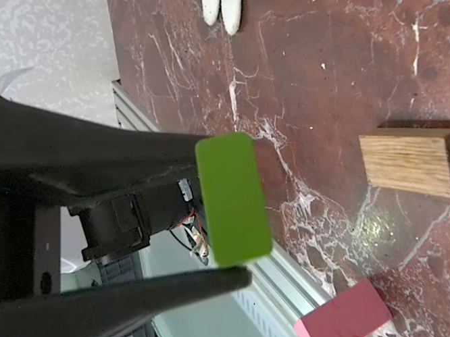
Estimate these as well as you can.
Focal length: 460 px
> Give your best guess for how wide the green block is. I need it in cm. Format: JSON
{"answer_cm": 1.5}
